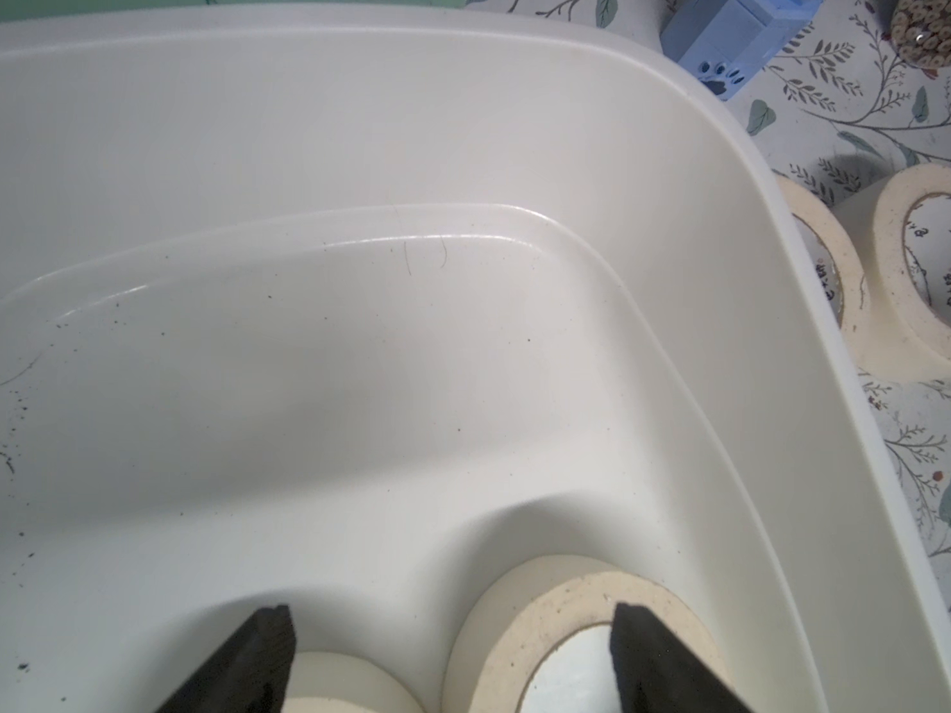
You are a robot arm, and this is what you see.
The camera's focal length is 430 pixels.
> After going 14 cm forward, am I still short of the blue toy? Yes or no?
Yes.
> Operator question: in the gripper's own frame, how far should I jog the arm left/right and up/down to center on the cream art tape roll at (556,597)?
4.2 cm to the right and 5.5 cm down.
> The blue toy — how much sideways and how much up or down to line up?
15.5 cm to the right and 14.0 cm up.
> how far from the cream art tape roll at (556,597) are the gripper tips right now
8.6 cm.
